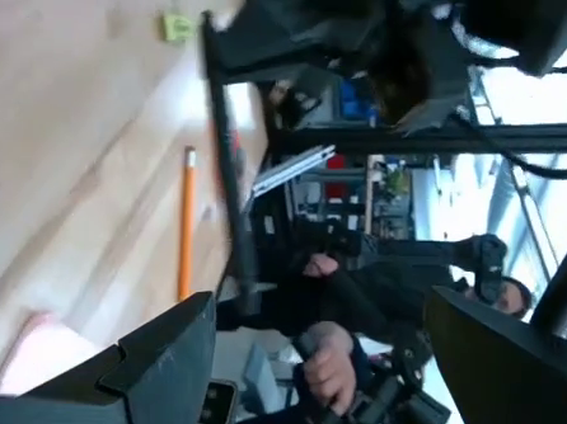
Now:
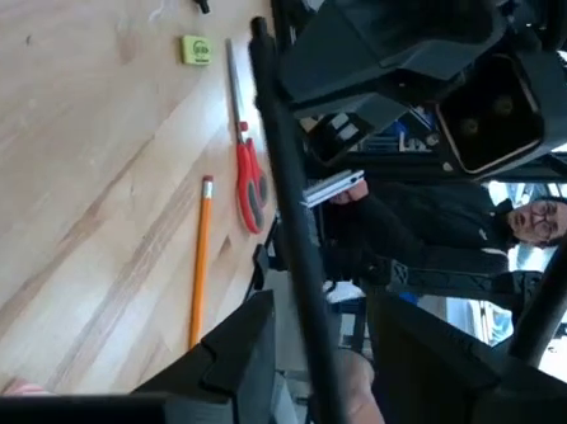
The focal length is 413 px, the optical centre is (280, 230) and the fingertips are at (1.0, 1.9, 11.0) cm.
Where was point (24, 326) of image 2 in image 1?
[42, 266]
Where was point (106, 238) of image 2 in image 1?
[105, 196]
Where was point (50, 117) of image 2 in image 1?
[53, 84]
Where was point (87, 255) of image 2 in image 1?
[89, 211]
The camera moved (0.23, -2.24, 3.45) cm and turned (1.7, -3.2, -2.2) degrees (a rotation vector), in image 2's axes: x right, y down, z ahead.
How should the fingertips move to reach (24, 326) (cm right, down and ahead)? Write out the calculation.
In image 1: (42, 266)
Lens distortion: small
Without the rotation = (42, 266) rotated by (-1.7, 3.2, 2.2) degrees = (70, 269)
Shift in y = 269 − 326 = -57 px
Pixels from centre = 269 − 230 = 39 px
Depth = (focal length × move down − pixels from centre × move ahead) ÷ shift = (413 × (-2.24) − 39 × 3.45) ÷ (-57) = (-925.12 − 134.55) ÷ (-57) = -1059.67 ÷ (-57) = 18.6 cm
Right of the camera ≈ -11.7 cm
Down from the camera ≈ 4.4 cm
From the fingertips = (right, down, depth) − fingertips = (-11.7, 4.4, 18.6) − (1.0, 1.9, 11.0) = (-12.7, 2.5, 7.6) cm
Is that point where the fingertips would close? no
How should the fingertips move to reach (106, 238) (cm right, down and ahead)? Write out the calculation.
In image 1: (105, 196)
Lens distortion: small
Without the rotation = (105, 196) rotated by (-1.7, 3.2, 2.2) degrees = (133, 203)
Shift in y = 203 − 238 = -35 px
Pixels from centre = 203 − 230 = -27 px
Depth = (focal length × move down − pixels from centre × move ahead) ÷ shift = (413 × (-2.24) − (-27) × 3.45) ÷ (-35) = (-925.12 − (-93.15)) ÷ (-35) = -831.97 ÷ (-35) = 23.8 cm
Right of the camera = (x − centre x) × depth ÷ focal length = (106 − 280) × 23.8 ÷ 413 = -10.0 cm
Down from the camera = (y − centre y) × depth ÷ focal length = (238 − 230) × 23.8 ÷ 413 = 0.5 cm
From the fingertips = (right, down, depth) − fingertips = (-10.0, 0.5, 23.8) − (1.0, 1.9, 11.0) = (-11.0, -1.4, 12.8) cm
Is that point where the fingertips would close? no
